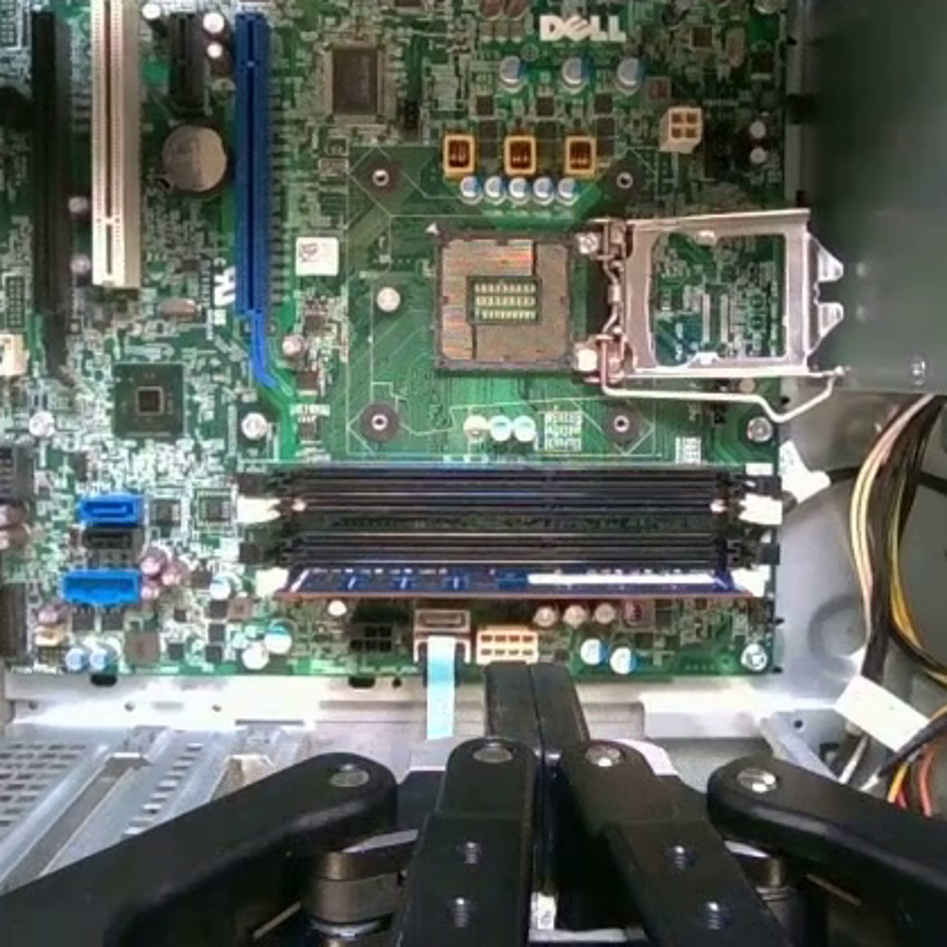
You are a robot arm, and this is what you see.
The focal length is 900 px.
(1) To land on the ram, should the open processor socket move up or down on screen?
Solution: down
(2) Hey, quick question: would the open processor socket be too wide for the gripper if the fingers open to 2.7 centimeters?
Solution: yes
